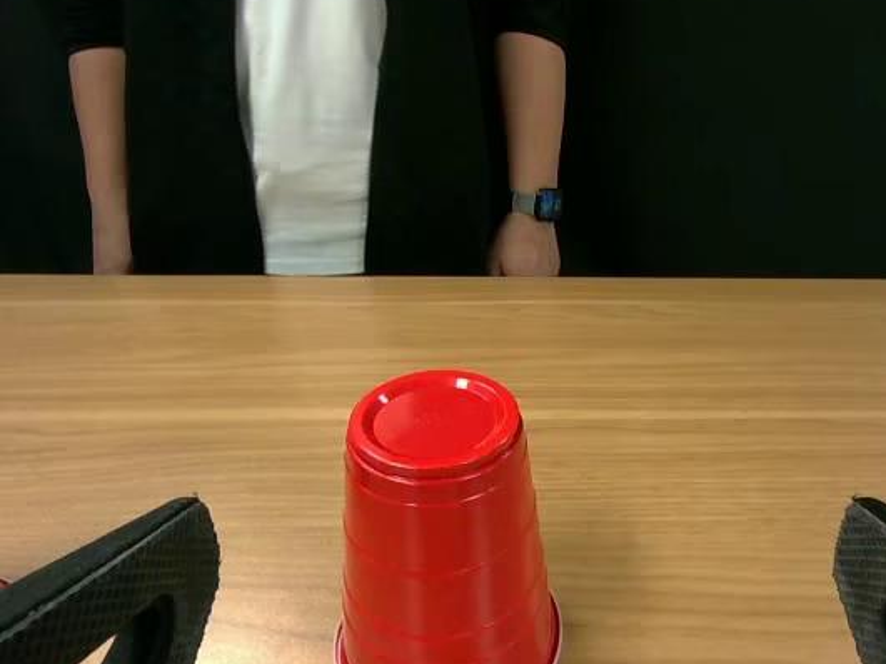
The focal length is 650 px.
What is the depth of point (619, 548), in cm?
32.5
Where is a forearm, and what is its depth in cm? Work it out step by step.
Pixel: (531, 65)
Edge pixels: (531, 35), (531, 191)
Span in the image = 191 − 35 = 156 px
True span ≈ 15.7 cm
Distance from the camera = focal length × true span / span in the image = 650 × 15.7 / 156 = 65.4 cm
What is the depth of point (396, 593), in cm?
22.2
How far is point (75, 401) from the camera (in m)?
0.443
